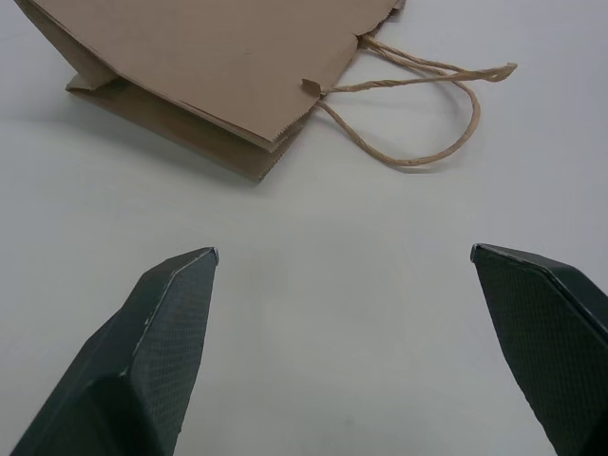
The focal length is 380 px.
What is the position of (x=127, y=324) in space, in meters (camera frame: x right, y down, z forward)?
(-0.029, 0.016, 0.062)

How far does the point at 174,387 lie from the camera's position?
6.8 centimetres

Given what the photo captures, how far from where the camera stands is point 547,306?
71mm

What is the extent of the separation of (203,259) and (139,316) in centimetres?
2.8

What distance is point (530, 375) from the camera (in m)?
0.076

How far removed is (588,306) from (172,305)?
73mm

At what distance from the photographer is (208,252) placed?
0.305ft

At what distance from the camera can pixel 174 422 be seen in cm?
6.7

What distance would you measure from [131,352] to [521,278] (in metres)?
0.076

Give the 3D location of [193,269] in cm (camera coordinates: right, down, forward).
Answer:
(-2.4, 0.9, 8.3)

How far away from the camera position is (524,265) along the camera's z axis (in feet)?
0.254

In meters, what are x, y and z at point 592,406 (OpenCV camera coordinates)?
(0.047, 0.029, 0.061)

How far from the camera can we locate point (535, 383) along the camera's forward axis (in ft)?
0.246

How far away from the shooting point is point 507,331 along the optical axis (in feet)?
0.280

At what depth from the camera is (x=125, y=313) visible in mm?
64
